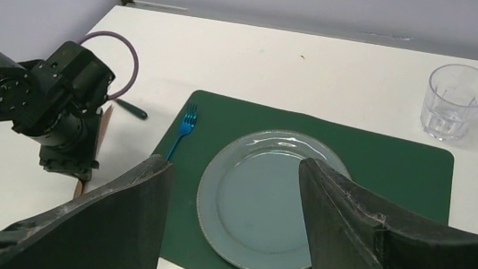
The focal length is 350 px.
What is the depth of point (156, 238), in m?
0.127
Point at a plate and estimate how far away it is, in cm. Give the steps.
Position in the image: (249, 204)
Endpoints: (236, 267), (294, 132)
Size in the image = √((294 - 236)² + (267 - 132)²) = 147 px
Actual size ≈ 21.8 cm
Depth = focal length · actual size / size in the image = 350 · 21.8 / 147 = 51.9 cm
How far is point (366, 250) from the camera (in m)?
0.073
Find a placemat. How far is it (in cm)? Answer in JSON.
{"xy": [410, 173], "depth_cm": 50.6}
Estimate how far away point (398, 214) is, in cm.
8.5
